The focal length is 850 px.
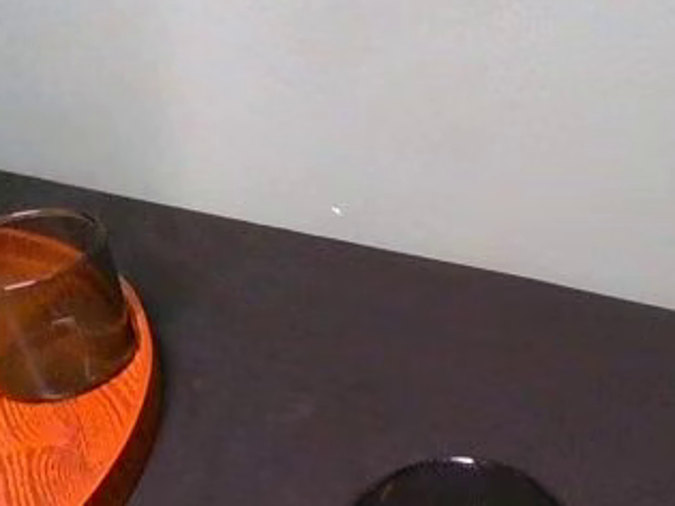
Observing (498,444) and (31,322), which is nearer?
(498,444)

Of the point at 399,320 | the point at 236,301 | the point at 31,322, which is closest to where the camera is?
the point at 31,322

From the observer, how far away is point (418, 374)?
0.37m

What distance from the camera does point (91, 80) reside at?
1.763 feet

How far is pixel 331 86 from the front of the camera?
17.72 inches

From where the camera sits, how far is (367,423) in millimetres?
342

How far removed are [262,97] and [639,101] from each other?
8.02 inches

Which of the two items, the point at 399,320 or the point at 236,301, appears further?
the point at 236,301

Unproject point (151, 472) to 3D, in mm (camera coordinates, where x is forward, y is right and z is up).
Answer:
(331, -72, -85)

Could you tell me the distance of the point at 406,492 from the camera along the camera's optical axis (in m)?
0.23

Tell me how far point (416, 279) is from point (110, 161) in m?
0.23

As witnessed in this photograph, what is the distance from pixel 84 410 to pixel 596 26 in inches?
10.71

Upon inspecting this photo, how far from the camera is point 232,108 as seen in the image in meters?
0.49

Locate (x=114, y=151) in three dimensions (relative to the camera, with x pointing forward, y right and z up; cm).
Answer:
(55.5, -13.5, 6.1)

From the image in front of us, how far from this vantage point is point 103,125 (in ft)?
1.80

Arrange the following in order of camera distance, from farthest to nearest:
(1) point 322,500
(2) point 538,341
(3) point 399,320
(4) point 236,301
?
(4) point 236,301 > (3) point 399,320 > (2) point 538,341 > (1) point 322,500

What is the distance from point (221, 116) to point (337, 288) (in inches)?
5.04

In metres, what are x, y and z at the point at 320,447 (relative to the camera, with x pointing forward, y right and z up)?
(0.333, -0.007, -0.077)

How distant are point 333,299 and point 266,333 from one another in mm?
41

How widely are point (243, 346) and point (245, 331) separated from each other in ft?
0.04

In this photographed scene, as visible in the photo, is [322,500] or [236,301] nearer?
[322,500]

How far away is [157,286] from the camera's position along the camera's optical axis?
1.501 ft

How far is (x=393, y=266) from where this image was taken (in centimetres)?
45.0
